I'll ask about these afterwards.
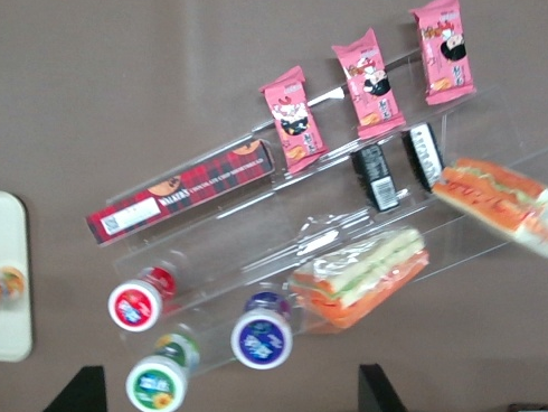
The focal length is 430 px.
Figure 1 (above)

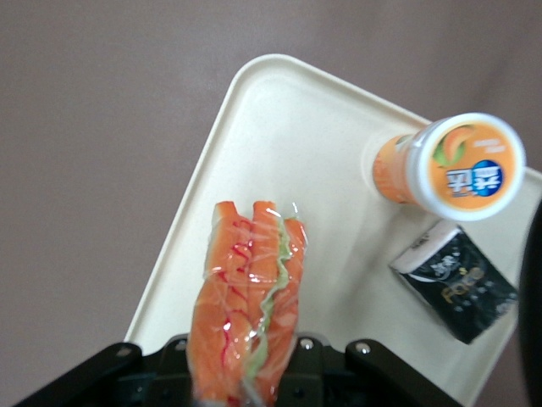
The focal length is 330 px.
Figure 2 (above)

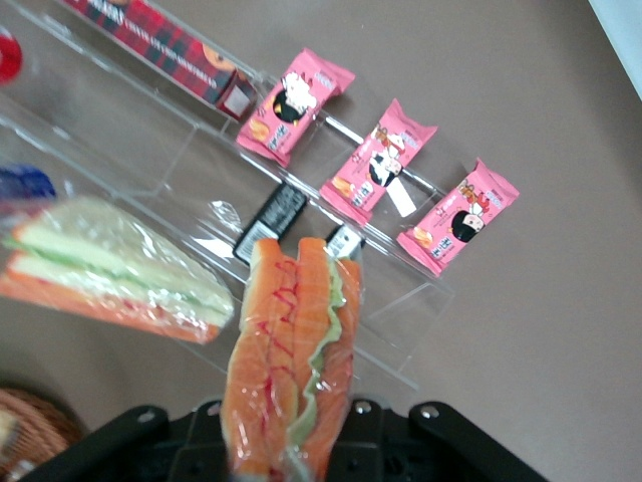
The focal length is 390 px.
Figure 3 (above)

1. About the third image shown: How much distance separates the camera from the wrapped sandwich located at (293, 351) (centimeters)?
12.4cm
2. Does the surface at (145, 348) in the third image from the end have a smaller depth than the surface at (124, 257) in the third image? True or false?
false
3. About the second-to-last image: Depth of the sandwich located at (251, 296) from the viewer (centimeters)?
12.4cm
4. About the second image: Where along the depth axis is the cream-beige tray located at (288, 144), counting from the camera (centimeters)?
24.0cm
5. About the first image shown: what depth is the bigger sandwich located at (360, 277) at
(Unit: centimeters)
38.5cm
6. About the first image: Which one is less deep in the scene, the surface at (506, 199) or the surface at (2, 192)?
the surface at (506, 199)
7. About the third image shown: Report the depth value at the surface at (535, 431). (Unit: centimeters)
46.3cm
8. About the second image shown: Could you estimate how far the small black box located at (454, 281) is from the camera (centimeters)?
22.1cm
